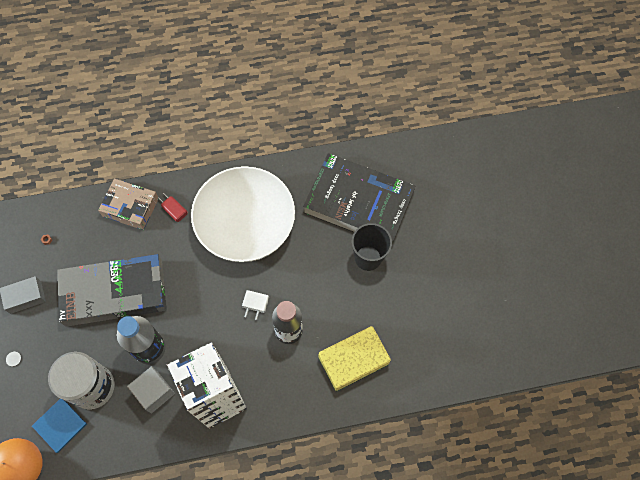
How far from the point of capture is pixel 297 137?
2372 millimetres

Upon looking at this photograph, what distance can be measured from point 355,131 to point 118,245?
1294mm

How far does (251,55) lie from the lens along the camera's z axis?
8.181 ft

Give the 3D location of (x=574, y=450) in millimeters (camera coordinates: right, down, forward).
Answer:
(738, 611, 2002)

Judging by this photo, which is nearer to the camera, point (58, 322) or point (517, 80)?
point (58, 322)

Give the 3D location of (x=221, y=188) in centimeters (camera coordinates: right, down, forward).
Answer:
(-18.0, -9.4, 126.1)

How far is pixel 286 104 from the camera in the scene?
95.26 inches

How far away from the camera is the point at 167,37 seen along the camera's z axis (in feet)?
8.26

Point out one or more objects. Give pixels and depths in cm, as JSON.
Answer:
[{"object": "can", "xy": [81, 380], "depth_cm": 104.8}, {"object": "bottle", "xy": [140, 339], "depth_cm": 106.1}]

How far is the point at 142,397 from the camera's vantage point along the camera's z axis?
110.0 cm

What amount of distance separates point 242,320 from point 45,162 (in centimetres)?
143.3

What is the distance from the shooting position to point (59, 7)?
2.56 m

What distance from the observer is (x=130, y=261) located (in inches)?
47.20

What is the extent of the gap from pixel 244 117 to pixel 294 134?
0.613 feet

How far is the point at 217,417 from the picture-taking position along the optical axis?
1079mm

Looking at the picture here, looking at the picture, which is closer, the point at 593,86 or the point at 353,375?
the point at 353,375

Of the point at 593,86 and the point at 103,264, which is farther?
the point at 593,86

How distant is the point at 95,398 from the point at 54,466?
13.5 centimetres
